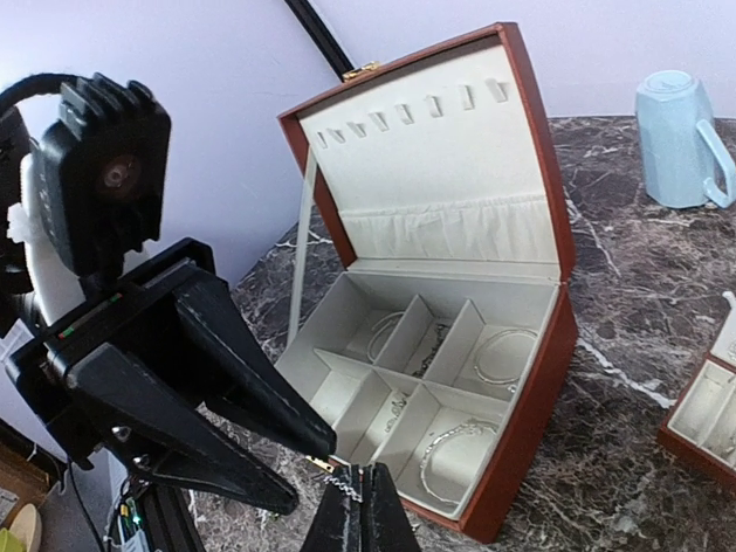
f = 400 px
point (x=211, y=153) range from camera	682 mm
measured distance point (x=525, y=457) to point (x=211, y=153)	693 mm
distance camera to point (x=403, y=252)	368 mm
point (x=286, y=474)/point (x=525, y=457) farther from lens	point (x=286, y=474)
